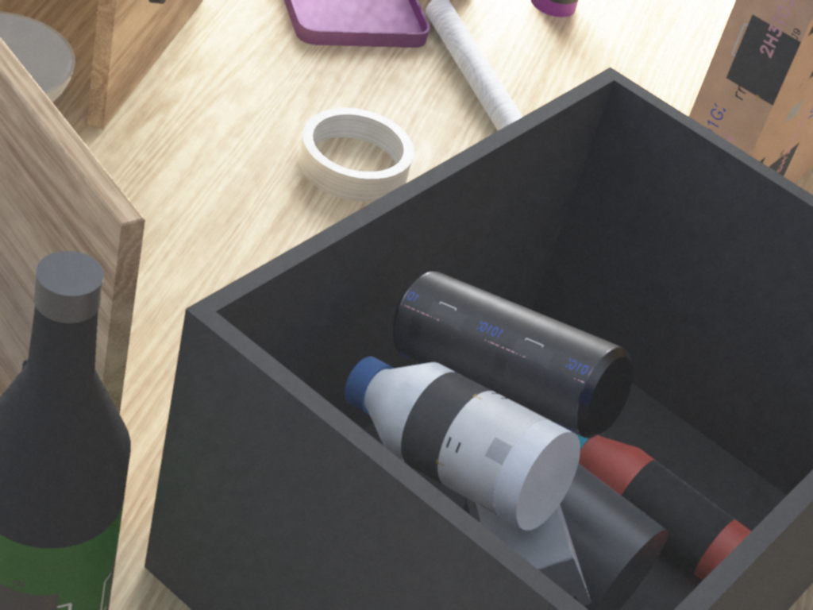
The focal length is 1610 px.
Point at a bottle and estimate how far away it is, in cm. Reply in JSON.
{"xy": [61, 453], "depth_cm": 76.6}
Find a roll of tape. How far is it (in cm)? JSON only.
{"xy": [347, 178], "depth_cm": 127.6}
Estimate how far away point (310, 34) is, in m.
1.434
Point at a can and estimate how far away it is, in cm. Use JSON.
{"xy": [514, 353], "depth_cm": 87.3}
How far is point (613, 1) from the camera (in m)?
1.609
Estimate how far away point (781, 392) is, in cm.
110.9
